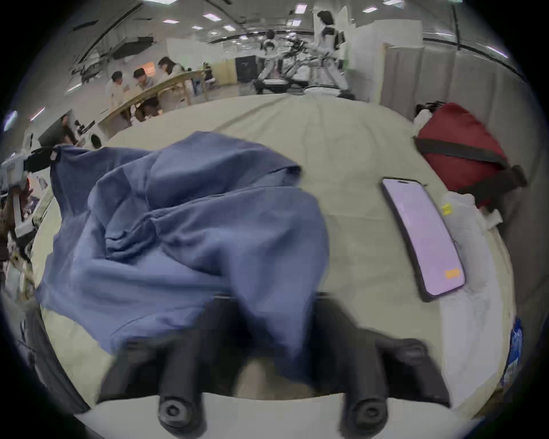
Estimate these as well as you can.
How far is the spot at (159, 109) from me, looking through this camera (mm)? Approximately 1724 millimeters.
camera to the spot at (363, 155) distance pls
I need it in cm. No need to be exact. About 22 centimeters from the camera.
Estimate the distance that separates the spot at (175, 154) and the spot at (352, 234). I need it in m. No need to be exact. I'd say 0.21 meters.
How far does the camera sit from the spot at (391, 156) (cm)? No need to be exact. Depth: 22 centimeters.
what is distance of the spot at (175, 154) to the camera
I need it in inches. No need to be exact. The camera is 6 inches from the spot at (175, 154).
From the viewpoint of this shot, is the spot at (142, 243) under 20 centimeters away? yes
